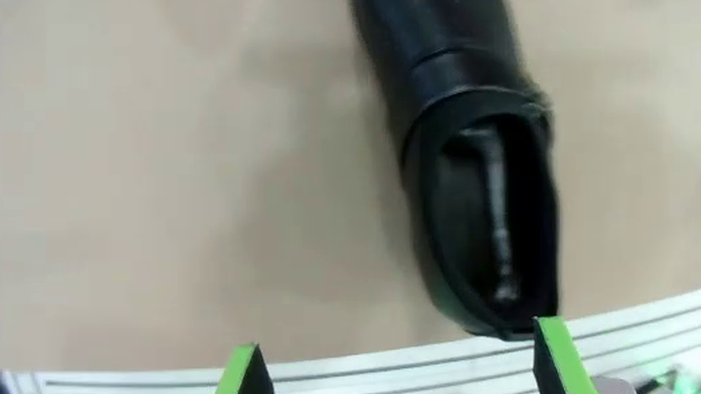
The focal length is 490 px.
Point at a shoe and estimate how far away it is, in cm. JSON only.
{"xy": [468, 114], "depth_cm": 19.1}
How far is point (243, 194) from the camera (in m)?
0.277
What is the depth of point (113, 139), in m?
0.255
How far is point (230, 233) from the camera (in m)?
0.281
